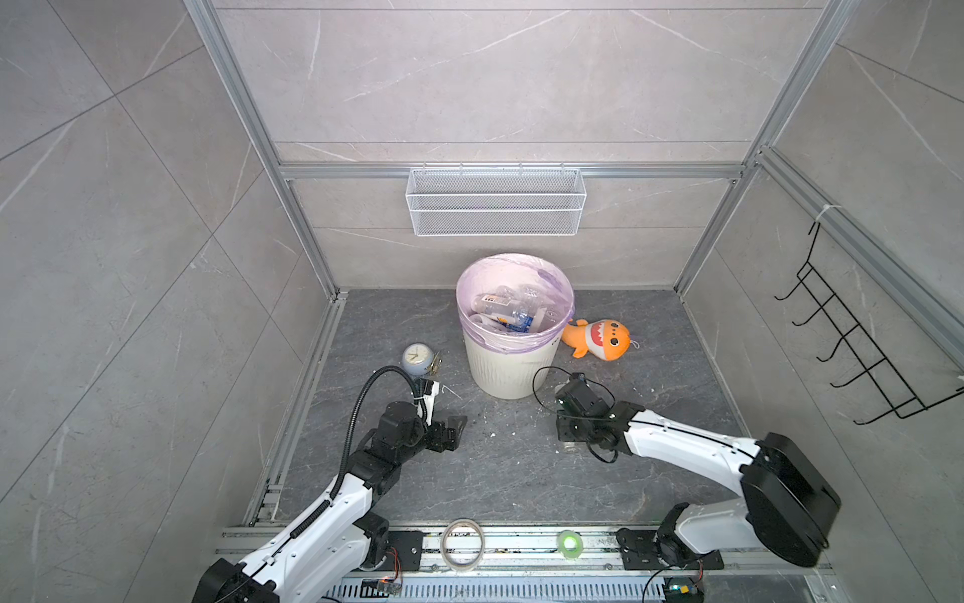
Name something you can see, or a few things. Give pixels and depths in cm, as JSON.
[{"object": "clear tape roll", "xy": [462, 546], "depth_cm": 77.0}, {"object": "white wire mesh basket", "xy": [459, 207], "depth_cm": 95.2}, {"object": "orange shark plush toy", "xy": [605, 340], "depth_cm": 99.9}, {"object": "pink bin liner bag", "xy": [508, 303], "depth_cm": 84.9}, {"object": "green tape roll", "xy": [570, 544], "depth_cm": 76.6}]
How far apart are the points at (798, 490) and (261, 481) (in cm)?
105.4
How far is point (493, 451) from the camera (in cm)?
89.0
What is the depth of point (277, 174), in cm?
91.7
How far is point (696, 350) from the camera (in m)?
1.081
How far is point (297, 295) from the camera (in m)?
1.067
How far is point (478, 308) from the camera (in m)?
0.927
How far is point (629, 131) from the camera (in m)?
0.872
